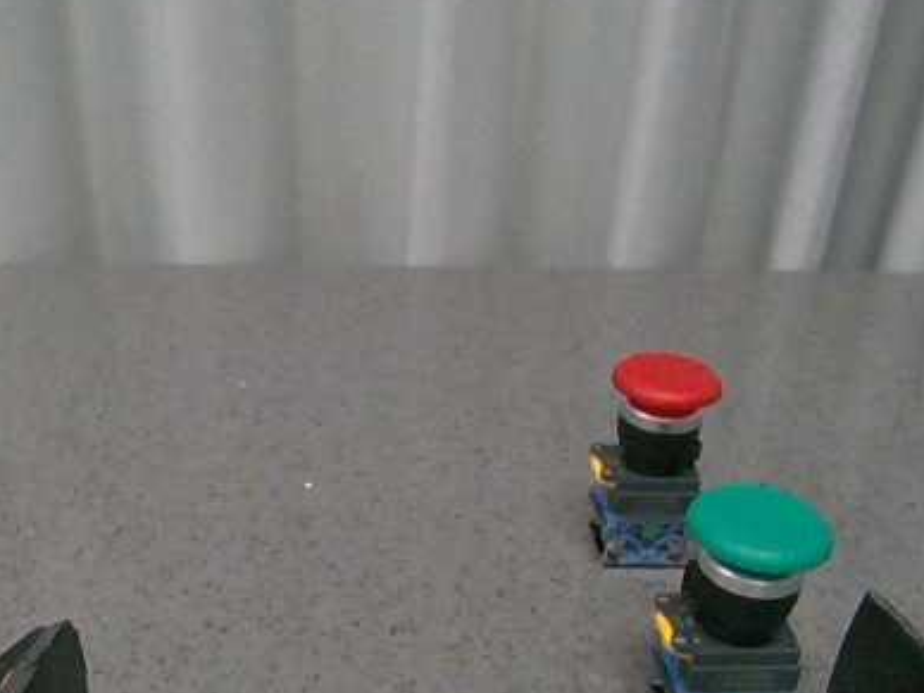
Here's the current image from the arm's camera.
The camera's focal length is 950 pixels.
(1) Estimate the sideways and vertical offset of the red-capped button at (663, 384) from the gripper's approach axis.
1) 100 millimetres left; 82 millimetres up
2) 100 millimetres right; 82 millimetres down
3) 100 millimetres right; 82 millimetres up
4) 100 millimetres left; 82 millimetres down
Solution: 2
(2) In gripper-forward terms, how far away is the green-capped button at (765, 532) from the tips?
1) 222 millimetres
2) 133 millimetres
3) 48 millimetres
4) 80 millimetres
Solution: 2
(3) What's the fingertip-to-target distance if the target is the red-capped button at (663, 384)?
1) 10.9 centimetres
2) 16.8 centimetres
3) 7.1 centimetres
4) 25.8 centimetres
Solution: 4
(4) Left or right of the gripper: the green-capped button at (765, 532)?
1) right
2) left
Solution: 1
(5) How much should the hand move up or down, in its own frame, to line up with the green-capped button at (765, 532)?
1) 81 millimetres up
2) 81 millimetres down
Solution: 2
